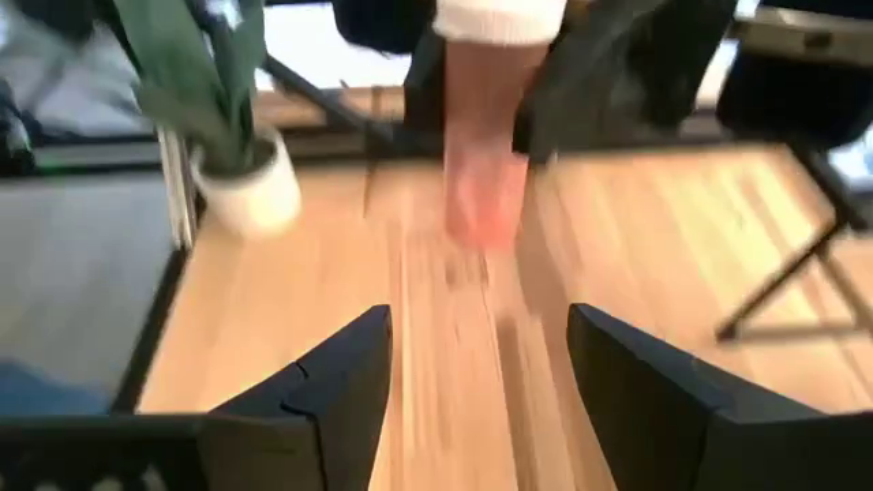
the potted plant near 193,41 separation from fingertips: 39.2 cm
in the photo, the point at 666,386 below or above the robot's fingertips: below
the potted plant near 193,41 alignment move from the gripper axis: left by 22.4 cm / up by 8.8 cm
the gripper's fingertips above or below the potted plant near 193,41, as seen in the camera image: below
